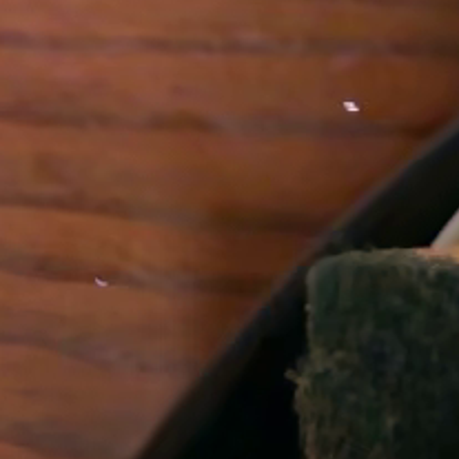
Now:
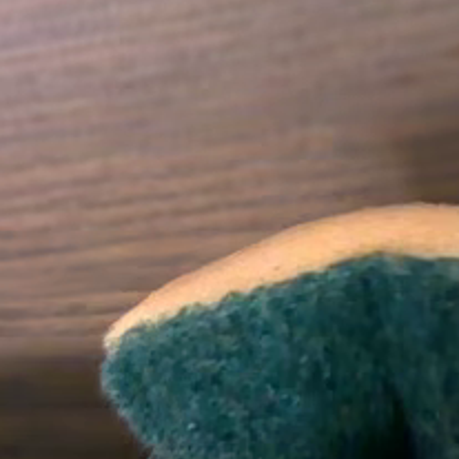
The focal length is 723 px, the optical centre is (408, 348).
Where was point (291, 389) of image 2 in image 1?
moved
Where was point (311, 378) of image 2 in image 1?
moved
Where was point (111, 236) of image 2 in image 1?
out of view
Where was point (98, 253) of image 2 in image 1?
out of view
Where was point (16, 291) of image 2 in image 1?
out of view
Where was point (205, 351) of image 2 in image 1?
moved
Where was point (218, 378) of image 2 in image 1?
moved
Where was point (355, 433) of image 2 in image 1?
moved
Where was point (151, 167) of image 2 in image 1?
out of view
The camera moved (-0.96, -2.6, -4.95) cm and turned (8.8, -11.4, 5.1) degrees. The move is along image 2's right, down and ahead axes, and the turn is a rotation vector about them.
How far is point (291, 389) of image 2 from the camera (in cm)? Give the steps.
Same point in image 1: it moved, so can't triangulate
Depth by eye ≈ 7.2 cm
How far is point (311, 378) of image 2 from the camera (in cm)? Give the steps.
Same point in image 1: it moved, so can't triangulate
Depth by eye ≈ 7.2 cm
